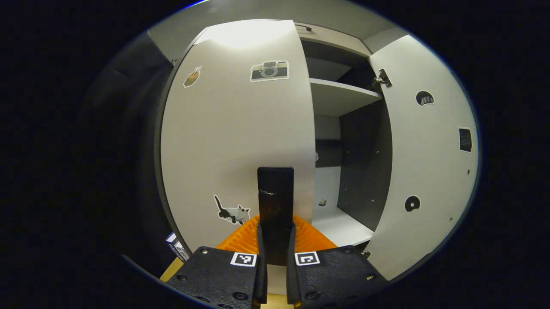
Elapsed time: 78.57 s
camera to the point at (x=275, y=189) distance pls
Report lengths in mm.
About 114 mm from the camera.
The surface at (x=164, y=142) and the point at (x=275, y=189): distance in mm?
Estimated: 203 mm.
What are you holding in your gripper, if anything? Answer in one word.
Nothing
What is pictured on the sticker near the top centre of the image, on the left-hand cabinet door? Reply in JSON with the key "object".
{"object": "camera"}
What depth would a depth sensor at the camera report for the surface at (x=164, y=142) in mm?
The camera is 175 mm from the surface at (x=164, y=142).
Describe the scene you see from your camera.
Through a round fisheye view, I see a light-coloured cabinet with one side open, showing pale shelves and a dark inner wall. Several stickers decorate its doors. My black gripper, with two square markers and orange parts, is in the foreground in front of the cabinet.
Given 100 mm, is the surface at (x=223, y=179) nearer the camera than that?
No
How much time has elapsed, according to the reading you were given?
The elapsed time is 78.57 s.
